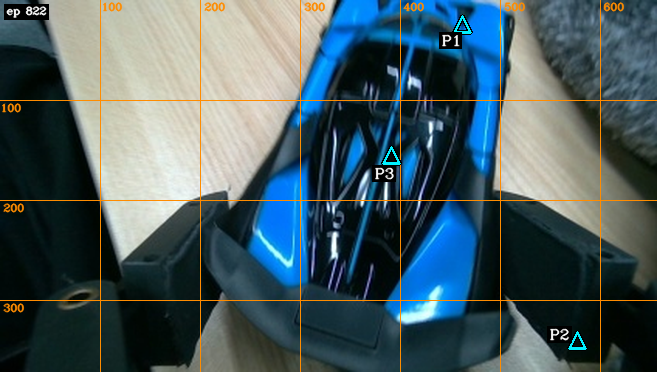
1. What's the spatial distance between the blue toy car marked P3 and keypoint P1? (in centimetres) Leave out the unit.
6.9
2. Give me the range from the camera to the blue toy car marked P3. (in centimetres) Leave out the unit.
8.2
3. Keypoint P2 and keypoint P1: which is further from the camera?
keypoint P1
